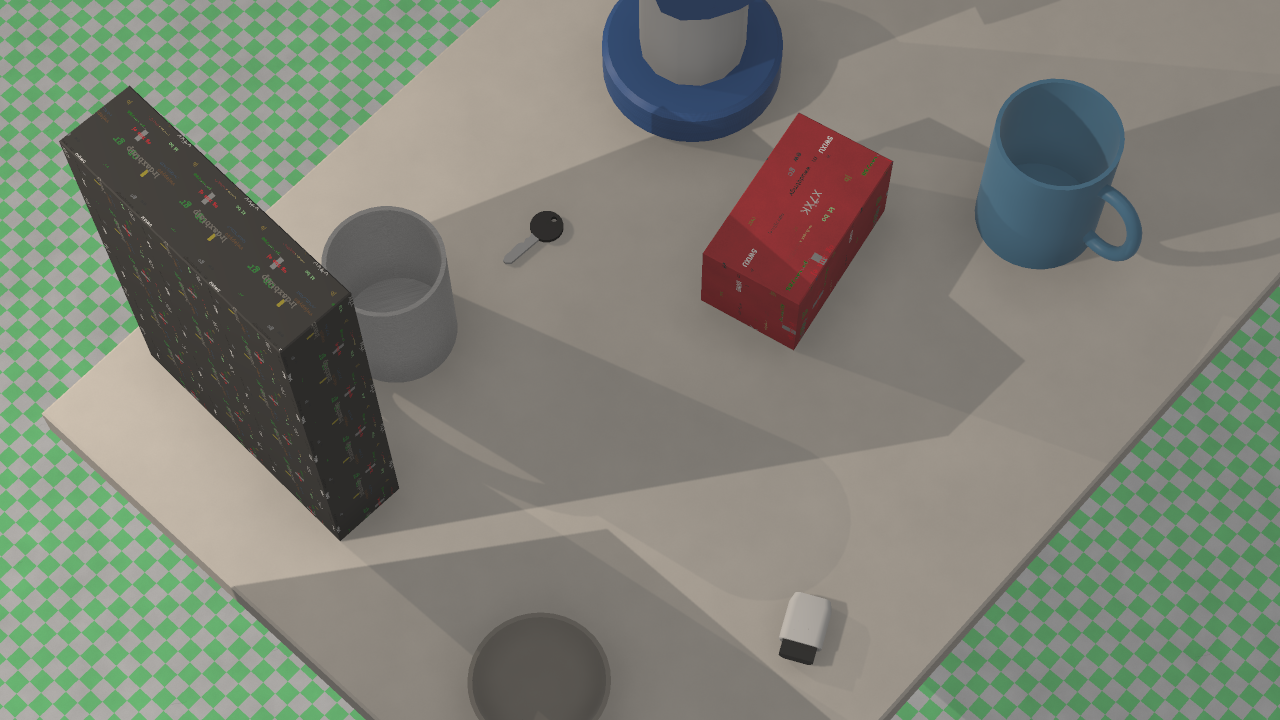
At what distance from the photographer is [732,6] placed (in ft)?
5.067

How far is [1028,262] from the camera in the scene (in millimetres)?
1620

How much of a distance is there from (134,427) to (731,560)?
39.7cm

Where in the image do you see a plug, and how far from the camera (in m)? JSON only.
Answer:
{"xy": [804, 627], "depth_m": 1.509}

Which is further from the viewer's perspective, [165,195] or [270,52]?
[270,52]

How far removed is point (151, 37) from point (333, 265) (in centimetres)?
112.3

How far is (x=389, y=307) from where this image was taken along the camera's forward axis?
5.290ft

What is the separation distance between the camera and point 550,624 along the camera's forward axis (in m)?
1.505

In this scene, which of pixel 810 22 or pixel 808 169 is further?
pixel 810 22

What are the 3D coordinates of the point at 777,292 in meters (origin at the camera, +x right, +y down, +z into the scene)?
(0.087, -0.043, 1.545)

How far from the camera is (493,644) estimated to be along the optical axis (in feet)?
4.920

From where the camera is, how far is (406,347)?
1549 millimetres

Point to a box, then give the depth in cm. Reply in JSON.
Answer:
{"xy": [236, 310], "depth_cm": 130.5}

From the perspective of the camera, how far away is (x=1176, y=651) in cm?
228.9

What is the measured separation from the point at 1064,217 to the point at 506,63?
407 mm

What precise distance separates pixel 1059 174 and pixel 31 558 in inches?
45.18

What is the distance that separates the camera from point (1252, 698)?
7.444ft

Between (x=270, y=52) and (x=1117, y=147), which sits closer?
(x=1117, y=147)

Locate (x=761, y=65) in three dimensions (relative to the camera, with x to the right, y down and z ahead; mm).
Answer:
(83, -200, 1655)
